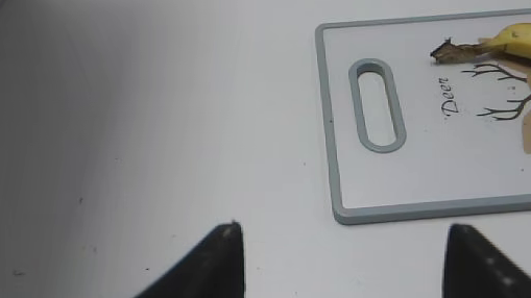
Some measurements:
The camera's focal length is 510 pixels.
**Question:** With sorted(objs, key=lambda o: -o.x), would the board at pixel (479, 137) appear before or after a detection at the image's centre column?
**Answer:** before

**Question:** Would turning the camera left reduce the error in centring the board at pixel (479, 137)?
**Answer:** no

